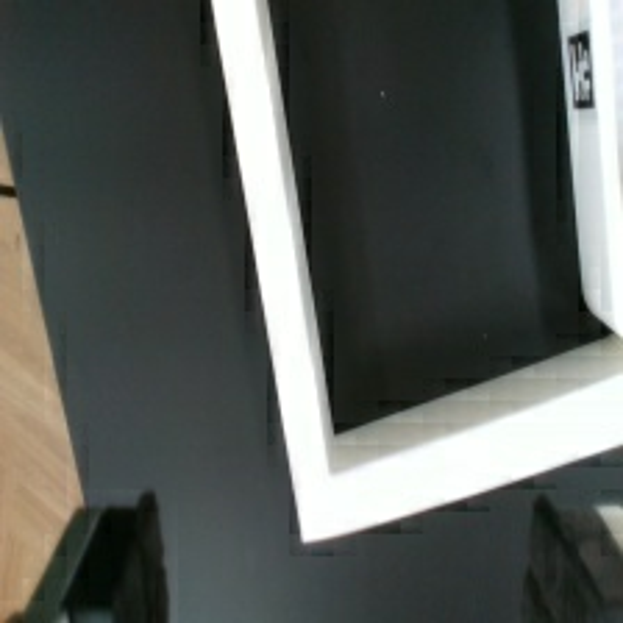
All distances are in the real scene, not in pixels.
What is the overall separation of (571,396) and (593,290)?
3.3 centimetres

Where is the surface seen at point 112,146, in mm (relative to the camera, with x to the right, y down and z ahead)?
(-116, -52, 253)

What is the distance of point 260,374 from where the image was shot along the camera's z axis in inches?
10.21

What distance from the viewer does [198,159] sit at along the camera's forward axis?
24.8 cm

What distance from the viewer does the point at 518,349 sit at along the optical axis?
0.24 metres

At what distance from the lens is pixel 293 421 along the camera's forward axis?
22.8 cm

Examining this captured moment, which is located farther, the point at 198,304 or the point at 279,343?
the point at 198,304

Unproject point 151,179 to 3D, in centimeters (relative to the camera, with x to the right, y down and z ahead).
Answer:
(-9.4, -4.1, 25.3)

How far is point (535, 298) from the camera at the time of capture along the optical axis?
0.23m

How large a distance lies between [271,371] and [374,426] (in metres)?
0.06

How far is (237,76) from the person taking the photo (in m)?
0.21

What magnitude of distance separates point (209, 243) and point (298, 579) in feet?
0.42

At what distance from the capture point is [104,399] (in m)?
0.27

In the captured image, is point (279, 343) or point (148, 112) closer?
point (279, 343)

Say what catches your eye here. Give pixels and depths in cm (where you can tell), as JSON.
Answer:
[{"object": "wood-coloured strip", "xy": [23, 390]}, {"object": "white L-shaped corner strip", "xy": [279, 307], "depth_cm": 22.2}]

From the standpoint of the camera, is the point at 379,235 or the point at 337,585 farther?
the point at 337,585

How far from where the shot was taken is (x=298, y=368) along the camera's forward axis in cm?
22.4

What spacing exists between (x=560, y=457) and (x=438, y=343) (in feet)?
0.22
